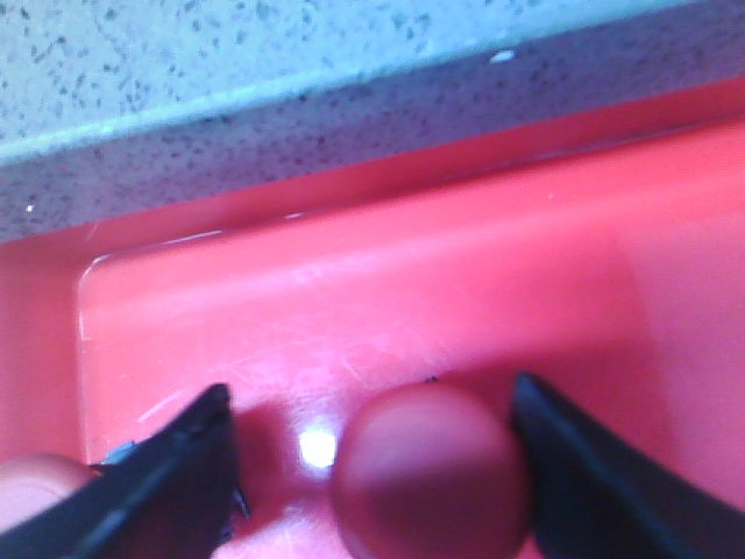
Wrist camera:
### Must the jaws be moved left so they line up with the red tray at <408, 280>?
Nope.

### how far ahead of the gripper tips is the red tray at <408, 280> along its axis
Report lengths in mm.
77

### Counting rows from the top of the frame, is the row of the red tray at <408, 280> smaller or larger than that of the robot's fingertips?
Smaller.

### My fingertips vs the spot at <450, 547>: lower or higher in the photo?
Higher.

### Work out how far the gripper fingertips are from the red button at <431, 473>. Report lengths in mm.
17

